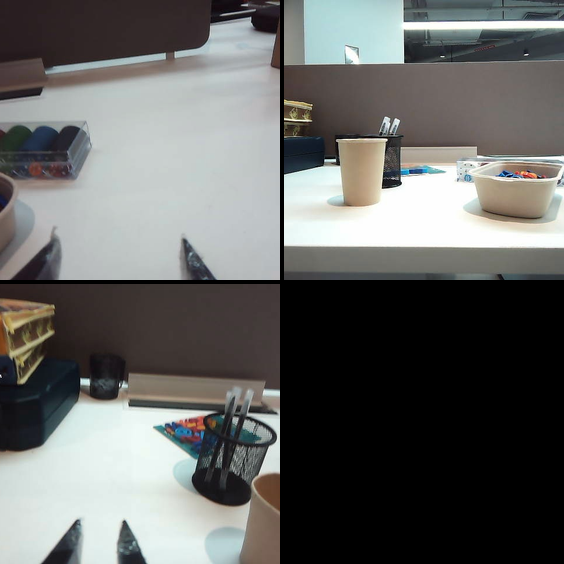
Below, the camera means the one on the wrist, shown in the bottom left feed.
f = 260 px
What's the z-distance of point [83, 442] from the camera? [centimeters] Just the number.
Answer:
46.4
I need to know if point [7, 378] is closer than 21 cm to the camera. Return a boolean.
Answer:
false
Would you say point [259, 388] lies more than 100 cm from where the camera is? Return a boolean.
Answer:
false
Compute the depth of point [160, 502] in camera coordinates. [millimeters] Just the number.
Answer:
350
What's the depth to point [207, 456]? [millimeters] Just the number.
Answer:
356
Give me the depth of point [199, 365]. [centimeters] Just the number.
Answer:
72.4
